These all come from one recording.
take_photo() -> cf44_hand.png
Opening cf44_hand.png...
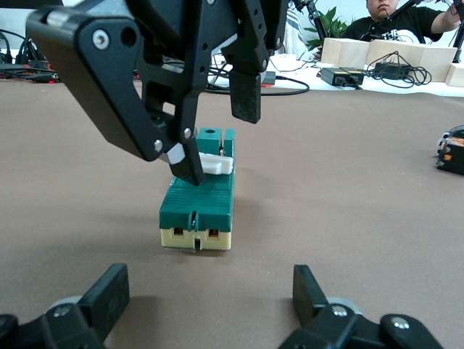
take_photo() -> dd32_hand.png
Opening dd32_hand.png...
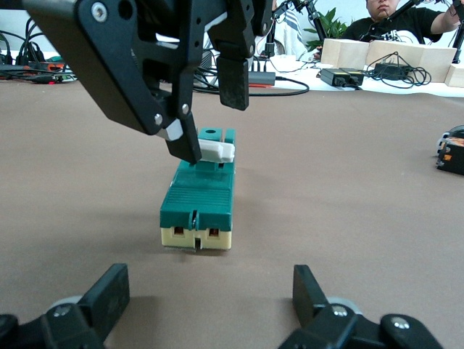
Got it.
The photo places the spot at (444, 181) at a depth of 27cm.
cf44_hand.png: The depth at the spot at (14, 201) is 22cm.
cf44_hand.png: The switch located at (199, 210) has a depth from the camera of 17cm.
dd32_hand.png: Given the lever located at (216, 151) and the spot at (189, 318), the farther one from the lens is the lever located at (216, 151).
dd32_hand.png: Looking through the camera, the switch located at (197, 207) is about 17cm away.
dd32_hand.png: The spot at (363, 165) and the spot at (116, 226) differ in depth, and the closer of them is the spot at (116, 226).
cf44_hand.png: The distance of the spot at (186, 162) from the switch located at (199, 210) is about 3cm.
